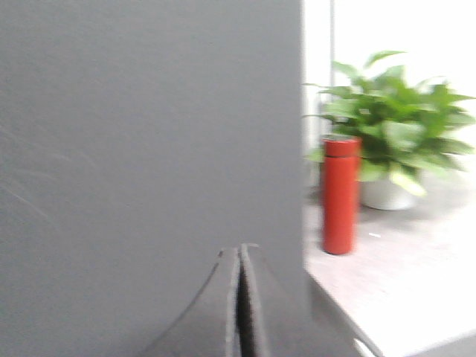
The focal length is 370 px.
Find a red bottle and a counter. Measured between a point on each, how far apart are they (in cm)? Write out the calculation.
Red bottle: pixel (341, 194), depth ~ 71.0 cm
Counter: pixel (401, 282), depth ~ 64.8 cm
Offset across the image ~ 17.4 cm
Depth offset = 71.0 - 64.8 = 6.2 cm
Straight-line distance = sqrt(offset across the image**2 + depth offset**2) = sqrt(17.4**2 + 6.2**2) = 18.5 cm
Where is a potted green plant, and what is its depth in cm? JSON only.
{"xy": [394, 140], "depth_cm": 80.0}
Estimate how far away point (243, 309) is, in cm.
9.5
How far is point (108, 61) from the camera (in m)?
0.31
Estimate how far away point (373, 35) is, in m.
1.03
